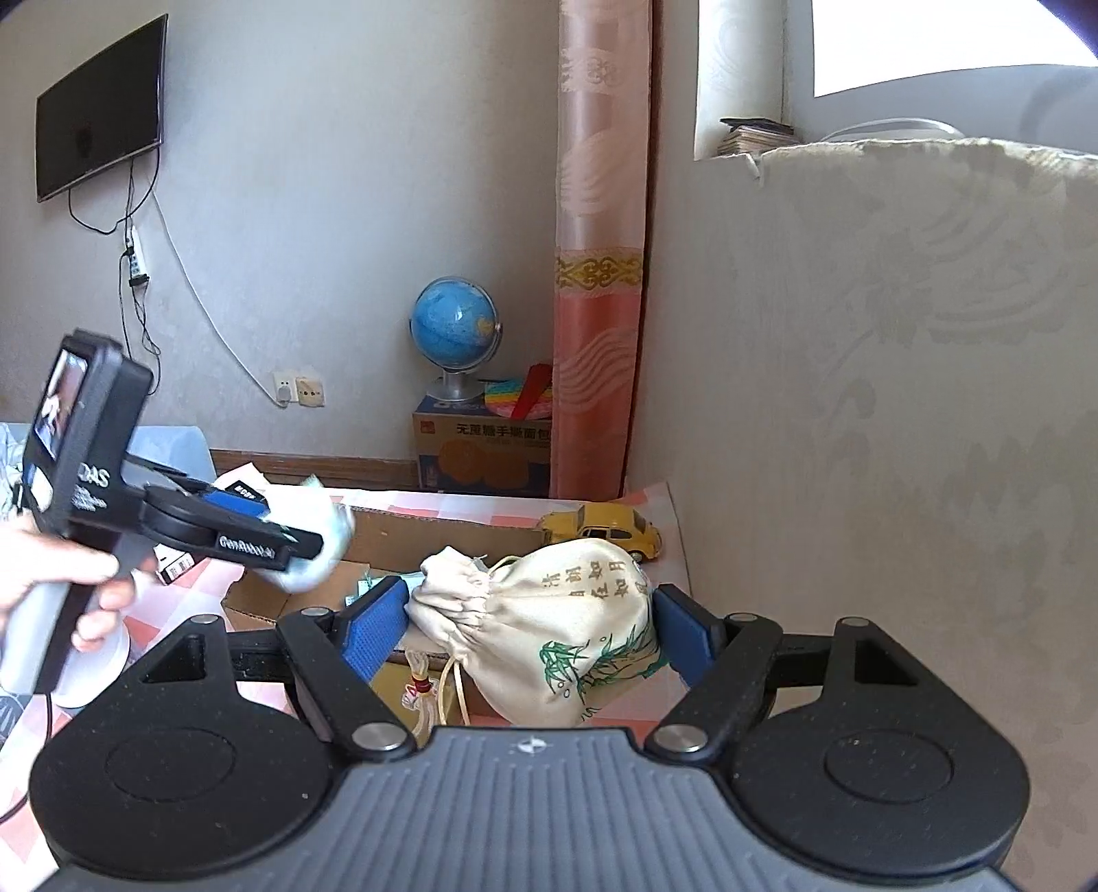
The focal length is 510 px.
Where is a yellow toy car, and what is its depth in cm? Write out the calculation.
Position in the image: (619, 525)
Edge pixels: (545, 515), (661, 540)
Size in pixels = √((661 − 545)² + (540 − 515)²) = 119 px
True size ≈ 11.3 cm
Depth = focal length × true size / size in pixels = 510 × 11.3 / 119 = 48.4 cm
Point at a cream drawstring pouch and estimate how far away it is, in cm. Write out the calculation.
Position in the image: (550, 630)
Edge pixels: (433, 642), (653, 627)
Size in pixels = √((653 − 433)² + (642 − 627)²) = 221 px
True size ≈ 5.9 cm
Depth = focal length × true size / size in pixels = 510 × 5.9 / 221 = 13.6 cm
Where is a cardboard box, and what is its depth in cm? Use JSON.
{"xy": [474, 450], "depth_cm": 116.8}
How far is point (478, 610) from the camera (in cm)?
13.3
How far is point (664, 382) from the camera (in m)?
0.648
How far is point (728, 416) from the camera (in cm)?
37.5
